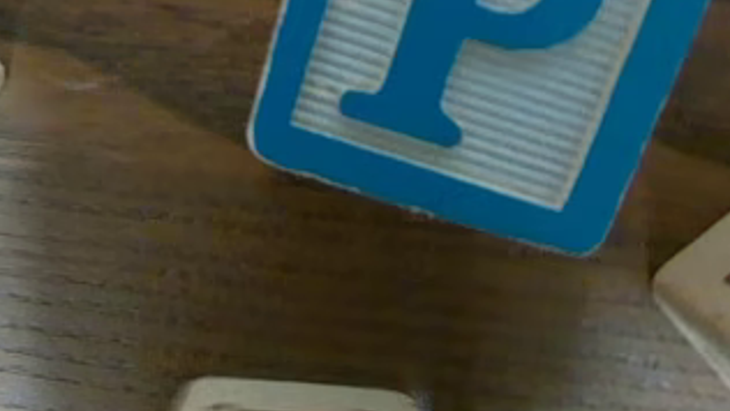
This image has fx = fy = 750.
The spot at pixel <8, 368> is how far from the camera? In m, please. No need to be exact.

0.09 m

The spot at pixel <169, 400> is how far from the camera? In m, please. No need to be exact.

0.10 m

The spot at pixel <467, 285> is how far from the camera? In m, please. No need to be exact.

0.09 m

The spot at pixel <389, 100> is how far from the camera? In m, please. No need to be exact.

0.06 m

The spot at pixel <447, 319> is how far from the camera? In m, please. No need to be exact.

0.10 m

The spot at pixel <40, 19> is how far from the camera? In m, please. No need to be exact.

0.09 m

